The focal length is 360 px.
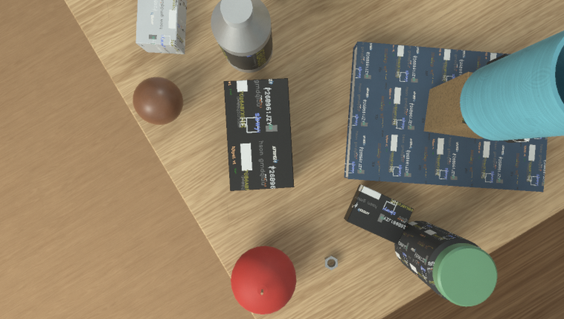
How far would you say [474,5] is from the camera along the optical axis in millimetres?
466

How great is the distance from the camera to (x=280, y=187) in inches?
15.26

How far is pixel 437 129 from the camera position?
1.318ft

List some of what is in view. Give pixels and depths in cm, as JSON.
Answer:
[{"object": "ball", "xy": [158, 100], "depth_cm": 41.0}, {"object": "bottle", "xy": [243, 31], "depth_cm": 35.7}, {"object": "book", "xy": [400, 120], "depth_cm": 43.8}, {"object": "box", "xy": [378, 214], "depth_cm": 44.4}]

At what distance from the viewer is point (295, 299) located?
1.533ft

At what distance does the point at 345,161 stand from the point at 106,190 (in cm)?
117.6

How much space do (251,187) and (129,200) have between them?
3.712 ft

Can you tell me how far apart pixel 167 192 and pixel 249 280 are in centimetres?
105.4

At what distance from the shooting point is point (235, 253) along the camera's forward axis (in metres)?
0.467

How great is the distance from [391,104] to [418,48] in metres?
0.077

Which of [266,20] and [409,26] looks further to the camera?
[409,26]

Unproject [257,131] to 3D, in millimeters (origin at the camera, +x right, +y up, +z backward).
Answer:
(-27, 29, -387)

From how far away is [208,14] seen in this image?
1.526 feet

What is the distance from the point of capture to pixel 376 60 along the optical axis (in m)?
0.438

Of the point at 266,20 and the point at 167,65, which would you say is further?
the point at 167,65

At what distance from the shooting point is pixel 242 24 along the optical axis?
1.131 ft

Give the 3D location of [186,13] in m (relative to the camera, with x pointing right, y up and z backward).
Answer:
(-0.121, 0.185, -0.464)

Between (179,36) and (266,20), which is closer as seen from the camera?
(266,20)
